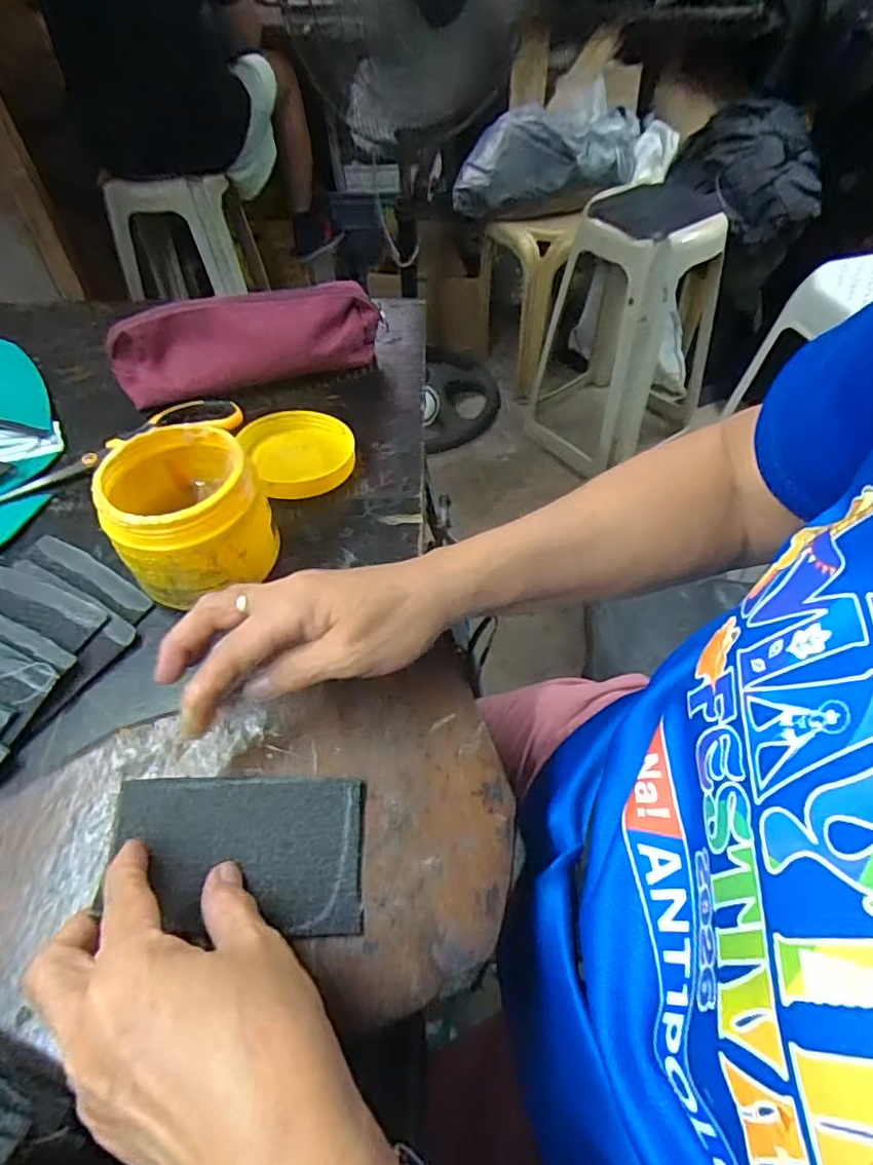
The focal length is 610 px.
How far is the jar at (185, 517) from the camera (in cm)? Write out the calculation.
Edges: (150, 430), (216, 592)
Real size: about 11.3 cm
Size in pixels = sqrt((216 - 150)^2 + (592 - 430)^2) = 175 px
Depth = focal length * real size / size in pixels = 610 * 11.3 / 175 = 39.4 cm
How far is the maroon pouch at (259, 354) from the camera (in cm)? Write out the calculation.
Edges: (110, 366), (380, 314)
Real size: about 24.5 cm
Size in pixels = sqrt((380 - 110)^2 + (366 - 314)^2) = 275 px
Depth = focal length * real size / size in pixels = 610 * 24.5 / 275 = 54.3 cm
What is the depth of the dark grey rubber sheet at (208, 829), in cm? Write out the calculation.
Edges: (110, 856), (362, 856)
Real size: about 11.8 cm
Size in pixels = 362 - 110 = 252 px
Depth = focal length * real size / size in pixels = 610 * 11.8 / 252 = 28.6 cm
